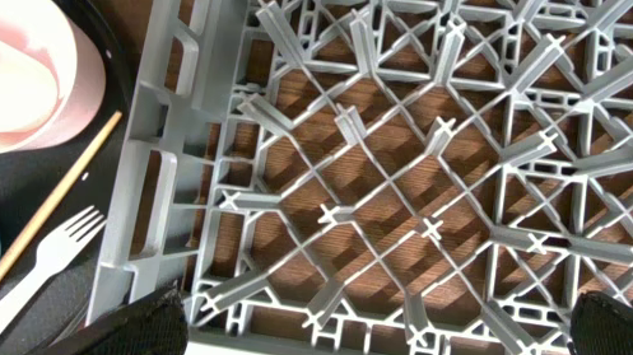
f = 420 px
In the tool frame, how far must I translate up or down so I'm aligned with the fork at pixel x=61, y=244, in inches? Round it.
Down by 4in

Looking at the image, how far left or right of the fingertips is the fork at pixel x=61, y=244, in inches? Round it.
Left by 9in

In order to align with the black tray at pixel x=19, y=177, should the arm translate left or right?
Left

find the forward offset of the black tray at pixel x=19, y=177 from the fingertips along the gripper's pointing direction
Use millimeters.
211mm

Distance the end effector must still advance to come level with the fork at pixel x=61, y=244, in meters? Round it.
0.17m

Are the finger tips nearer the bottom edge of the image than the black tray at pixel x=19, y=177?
Yes

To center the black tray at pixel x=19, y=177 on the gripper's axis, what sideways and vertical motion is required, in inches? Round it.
Left by 11in, then down by 3in

